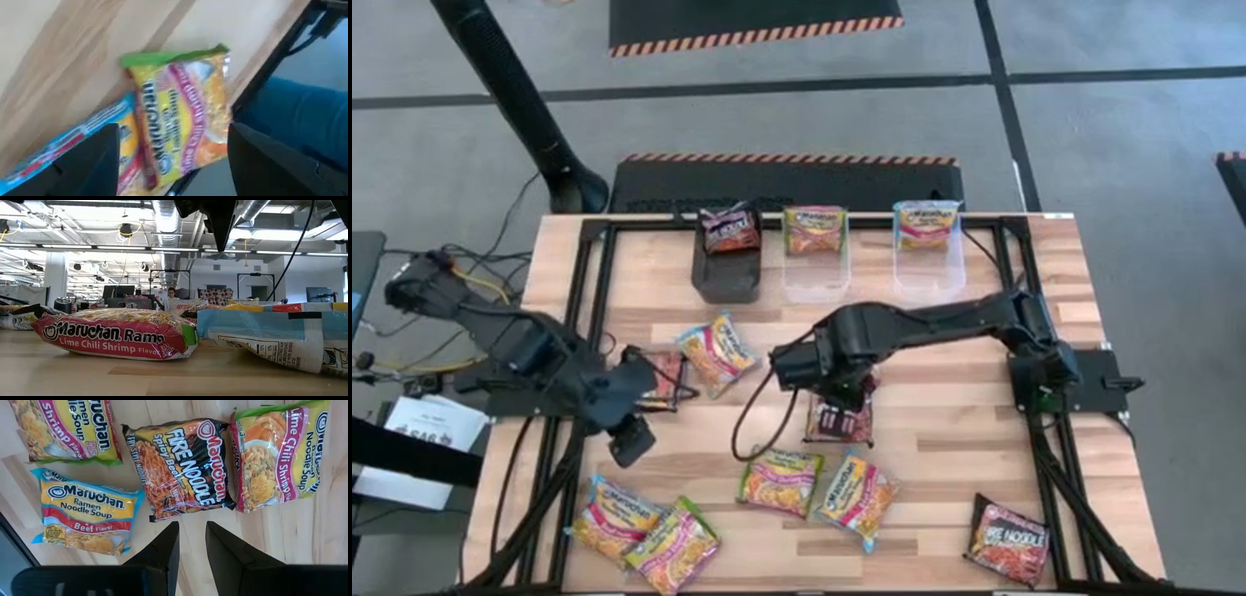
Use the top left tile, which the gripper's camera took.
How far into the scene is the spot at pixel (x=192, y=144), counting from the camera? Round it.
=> 34 cm
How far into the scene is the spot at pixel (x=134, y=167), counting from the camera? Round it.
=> 33 cm
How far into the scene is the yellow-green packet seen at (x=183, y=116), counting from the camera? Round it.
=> 32 cm
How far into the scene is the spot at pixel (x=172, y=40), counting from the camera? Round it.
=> 34 cm
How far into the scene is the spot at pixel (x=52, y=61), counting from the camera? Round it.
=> 28 cm
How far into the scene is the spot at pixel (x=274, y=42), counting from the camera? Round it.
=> 42 cm
